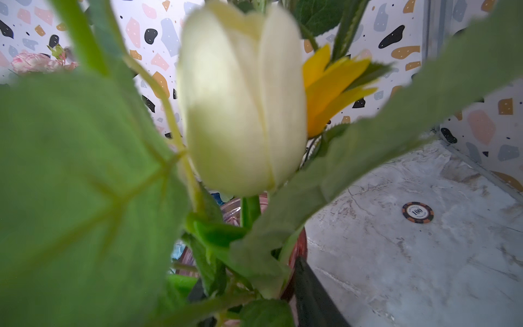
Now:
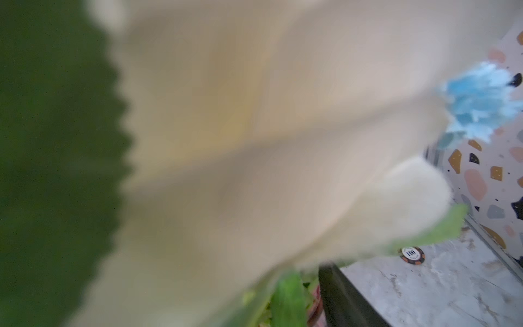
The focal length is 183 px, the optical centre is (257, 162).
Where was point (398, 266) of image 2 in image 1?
[405, 228]
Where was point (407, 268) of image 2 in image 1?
[414, 228]
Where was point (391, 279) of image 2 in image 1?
[398, 244]
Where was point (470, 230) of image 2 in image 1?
[481, 176]
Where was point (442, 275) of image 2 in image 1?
[455, 230]
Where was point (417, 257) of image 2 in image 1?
[425, 214]
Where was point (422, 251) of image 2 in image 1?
[430, 208]
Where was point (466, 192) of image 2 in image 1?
[471, 138]
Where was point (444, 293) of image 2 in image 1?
[460, 249]
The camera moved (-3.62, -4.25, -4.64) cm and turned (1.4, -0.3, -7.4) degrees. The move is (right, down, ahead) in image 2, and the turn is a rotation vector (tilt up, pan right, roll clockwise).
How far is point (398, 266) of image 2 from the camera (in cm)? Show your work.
In image 1: (405, 228)
Lens distortion: small, but non-square pixels can throw off triangulation
Depth by eye ≈ 33.5 cm
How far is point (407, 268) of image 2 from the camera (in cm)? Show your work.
In image 1: (414, 228)
Lens distortion: small, but non-square pixels can throw off triangulation
Depth by eye ≈ 33.0 cm
